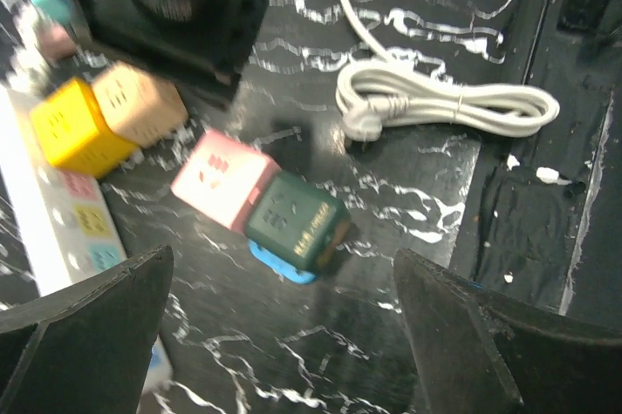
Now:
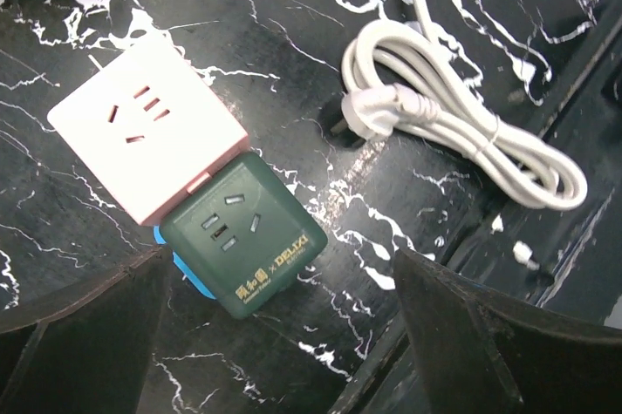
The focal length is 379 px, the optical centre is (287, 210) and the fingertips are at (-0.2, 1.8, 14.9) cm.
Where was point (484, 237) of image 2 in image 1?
[504, 175]
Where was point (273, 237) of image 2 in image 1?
[307, 212]
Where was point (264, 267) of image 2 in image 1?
[306, 229]
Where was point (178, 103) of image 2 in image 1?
[229, 157]
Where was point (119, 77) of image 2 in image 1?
[198, 156]
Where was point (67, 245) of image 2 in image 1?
[206, 279]
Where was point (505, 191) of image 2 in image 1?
[496, 132]
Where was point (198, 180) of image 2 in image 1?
[254, 194]
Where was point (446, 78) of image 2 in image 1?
[405, 78]
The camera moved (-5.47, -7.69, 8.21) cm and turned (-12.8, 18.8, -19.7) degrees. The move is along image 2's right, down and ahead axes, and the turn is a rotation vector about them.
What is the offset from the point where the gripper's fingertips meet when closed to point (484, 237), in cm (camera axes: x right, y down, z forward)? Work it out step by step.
In image 1: (504, 175)
Lens distortion: small
Without the rotation = (504, 175) rotated by (12.8, -18.8, 19.7) degrees = (378, 147)
Disparity in x = 378 - 484 = -106 px
Pixels from centre = 378 - 287 = 91 px
Depth = (focal length * move right - pixels from centre * move ahead) / disparity = (379 * (-5.47) - 91 * 8.21) / (-106) = (-2073.13 - 747.11) / (-106) = -2820.24 / (-106) = 26.6 cm
Right of the camera: about 14.0 cm
Down from the camera: about 1.9 cm
Offset = (right, down, depth) - fingertips = (14.0, 1.9, 26.6) - (-0.2, 1.8, 14.9) = (14.2, 0.1, 11.7) cm
Between the fingers? no
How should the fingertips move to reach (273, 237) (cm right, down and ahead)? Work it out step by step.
In image 1: (307, 212)
Lens distortion: small
Without the rotation = (307, 212) rotated by (12.8, -18.8, 19.7) degrees = (194, 110)
Disparity in y = 110 - 237 = -127 px
Pixels from centre = 110 - 210 = -100 px
Depth = (focal length * move down - pixels from centre * move ahead) / disparity = (379 * (-7.69) - (-100) * 8.21) / (-127) = (-2914.51 - (-821)) / (-127) = -2093.51 / (-127) = 16.5 cm
Right of the camera = (x - centre x) * depth / focal length = (273 - 287) * 16.5 / 379 = -0.6 cm
Down from the camera = (y - centre y) * depth / focal length = (237 - 210) * 16.5 / 379 = 1.2 cm
Offset = (right, down, depth) - fingertips = (-0.6, 1.2, 16.5) - (-0.2, 1.8, 14.9) = (-0.4, -0.6, 1.6) cm
Between the fingers? maybe
